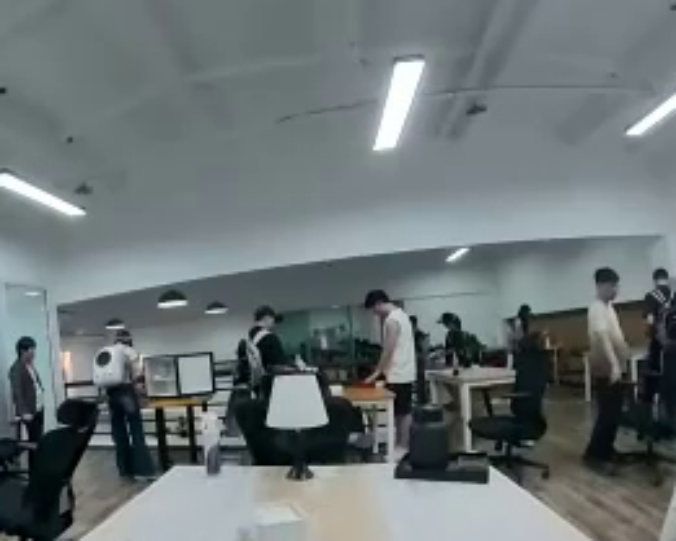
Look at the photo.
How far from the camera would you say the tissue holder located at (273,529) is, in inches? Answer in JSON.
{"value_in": 29.3}

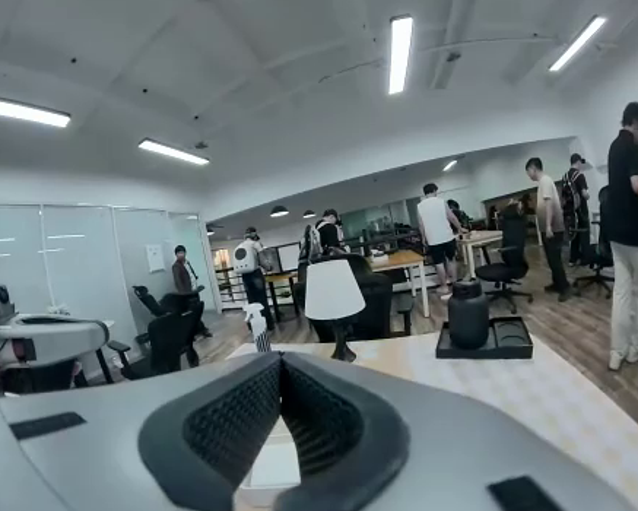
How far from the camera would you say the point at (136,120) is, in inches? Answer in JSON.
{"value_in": 91.7}

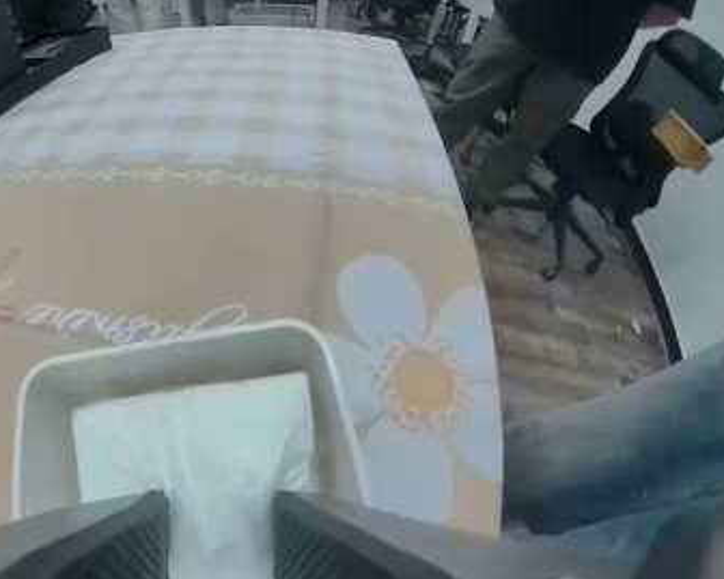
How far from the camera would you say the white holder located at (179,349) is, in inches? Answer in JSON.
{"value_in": 4.1}

